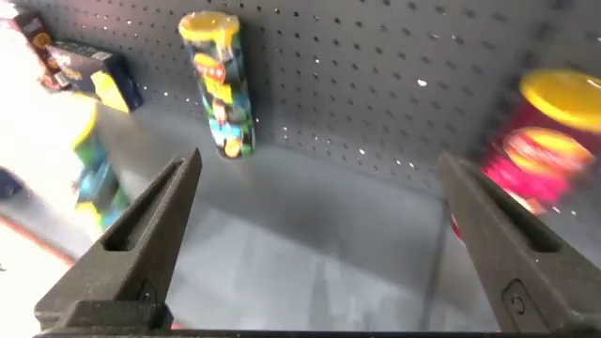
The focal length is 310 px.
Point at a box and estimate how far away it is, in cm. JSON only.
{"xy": [95, 69], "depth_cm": 55.7}
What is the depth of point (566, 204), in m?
0.376
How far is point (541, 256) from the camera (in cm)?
7.4
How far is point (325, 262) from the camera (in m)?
0.391
